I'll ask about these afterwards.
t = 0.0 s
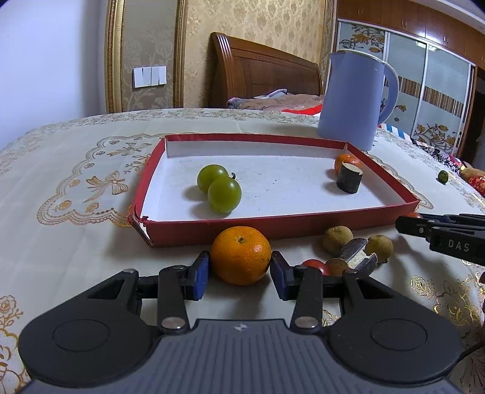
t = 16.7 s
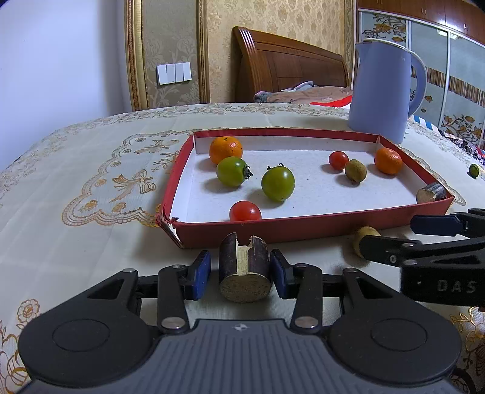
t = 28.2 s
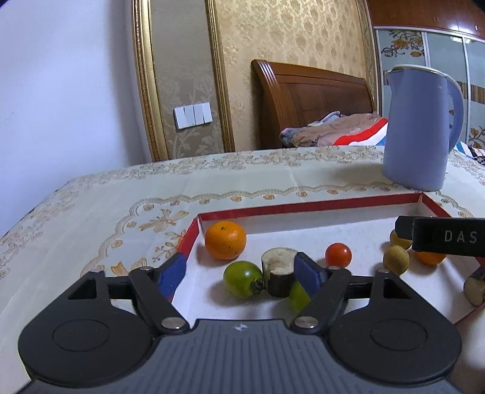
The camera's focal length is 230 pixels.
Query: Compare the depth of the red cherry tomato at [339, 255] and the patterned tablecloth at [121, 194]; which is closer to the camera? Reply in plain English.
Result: Of the red cherry tomato at [339, 255] and the patterned tablecloth at [121, 194], the shallower in depth is the red cherry tomato.
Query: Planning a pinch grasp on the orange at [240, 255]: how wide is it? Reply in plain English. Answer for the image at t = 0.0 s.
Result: The span of the orange at [240, 255] from edge to edge is 4.0 centimeters.
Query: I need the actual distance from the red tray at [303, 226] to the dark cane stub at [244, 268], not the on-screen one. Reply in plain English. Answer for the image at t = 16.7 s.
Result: Measured in 3D, the distance from the red tray at [303, 226] to the dark cane stub at [244, 268] is 6.8 centimeters.
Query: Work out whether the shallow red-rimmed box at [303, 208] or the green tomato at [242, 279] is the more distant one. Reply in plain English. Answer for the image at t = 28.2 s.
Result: Comparing the green tomato at [242, 279] and the shallow red-rimmed box at [303, 208], the more distant object is the shallow red-rimmed box.
